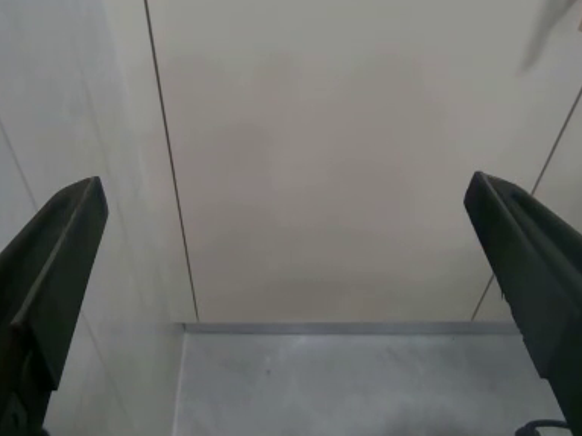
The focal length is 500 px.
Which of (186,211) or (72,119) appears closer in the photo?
(72,119)

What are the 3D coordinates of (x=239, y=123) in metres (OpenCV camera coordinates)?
(-0.048, -0.088, 0.454)

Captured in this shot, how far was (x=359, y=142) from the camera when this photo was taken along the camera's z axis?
1.582ft

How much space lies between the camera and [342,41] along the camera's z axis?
410 mm

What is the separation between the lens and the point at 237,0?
1.242ft

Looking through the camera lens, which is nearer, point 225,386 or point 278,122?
point 278,122

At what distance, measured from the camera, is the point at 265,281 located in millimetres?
617

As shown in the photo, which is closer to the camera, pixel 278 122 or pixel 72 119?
pixel 72 119

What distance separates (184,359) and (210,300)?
0.605 ft

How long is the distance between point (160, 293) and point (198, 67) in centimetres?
28.7

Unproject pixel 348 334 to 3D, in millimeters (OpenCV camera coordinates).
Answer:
(92, 190, 821)

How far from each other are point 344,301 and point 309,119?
11.33 inches

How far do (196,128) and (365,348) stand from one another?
1.643 feet

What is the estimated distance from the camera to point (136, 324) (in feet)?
1.559

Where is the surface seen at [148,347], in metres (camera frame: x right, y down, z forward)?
(-0.156, 0.140, 0.530)

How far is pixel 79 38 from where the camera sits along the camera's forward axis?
1.011 feet

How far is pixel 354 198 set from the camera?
0.532 meters

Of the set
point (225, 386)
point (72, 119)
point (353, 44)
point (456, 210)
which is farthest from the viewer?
point (225, 386)

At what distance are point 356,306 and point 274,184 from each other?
243 millimetres

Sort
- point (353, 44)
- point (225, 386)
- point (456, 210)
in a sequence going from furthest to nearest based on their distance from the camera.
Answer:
point (225, 386) > point (456, 210) > point (353, 44)

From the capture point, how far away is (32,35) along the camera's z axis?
0.798 ft

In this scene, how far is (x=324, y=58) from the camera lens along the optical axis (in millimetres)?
419

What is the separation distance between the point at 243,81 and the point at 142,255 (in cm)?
20.4
